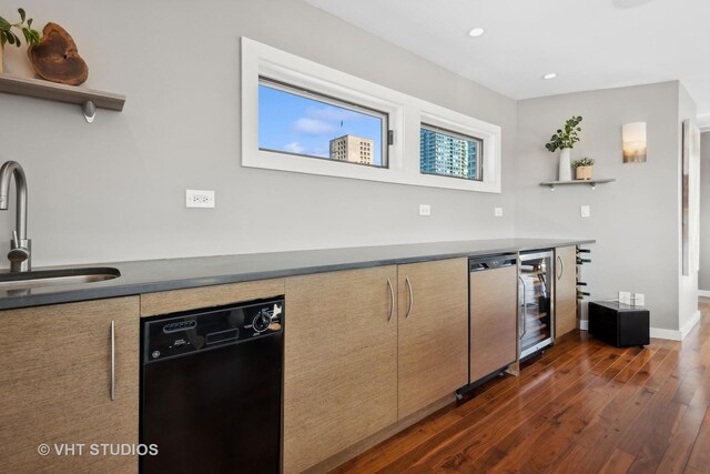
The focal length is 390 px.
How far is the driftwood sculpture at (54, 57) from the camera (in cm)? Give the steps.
Endpoints: (55, 23), (56, 83)
Actual span ≈ 21.9 cm
Span in the image = √((56 - 55)² + (83 - 23)²) = 60 px
Distance from the camera = focal length · actual span / span in the image = 390 · 21.9 / 60 = 142.3 cm
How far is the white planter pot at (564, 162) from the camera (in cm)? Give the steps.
Endpoints: (565, 147), (565, 181)
Actual span ≈ 34.5 cm
Span in the image = 181 - 147 = 34 px
Distance from the camera = focal length · actual span / span in the image = 390 · 34.5 / 34 = 395.7 cm
